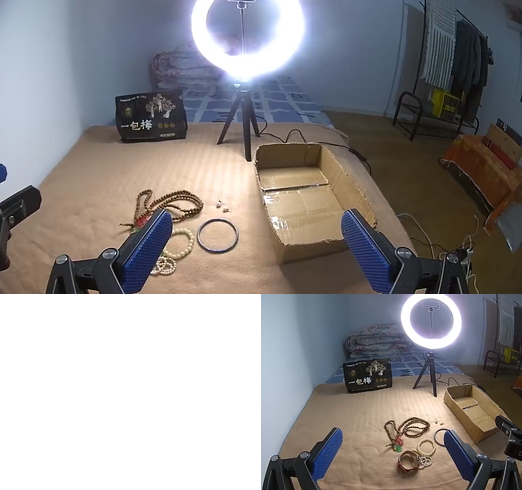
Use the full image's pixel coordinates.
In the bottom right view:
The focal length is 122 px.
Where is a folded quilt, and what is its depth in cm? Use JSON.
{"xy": [375, 339], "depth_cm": 114.1}
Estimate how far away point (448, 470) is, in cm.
25.4
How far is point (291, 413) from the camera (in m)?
0.410
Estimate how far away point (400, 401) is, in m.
0.526
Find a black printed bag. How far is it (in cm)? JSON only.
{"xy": [367, 376], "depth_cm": 58.5}
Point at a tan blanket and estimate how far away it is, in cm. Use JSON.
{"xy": [361, 412], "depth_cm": 47.5}
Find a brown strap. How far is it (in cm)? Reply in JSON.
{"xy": [408, 461], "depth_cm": 29.5}
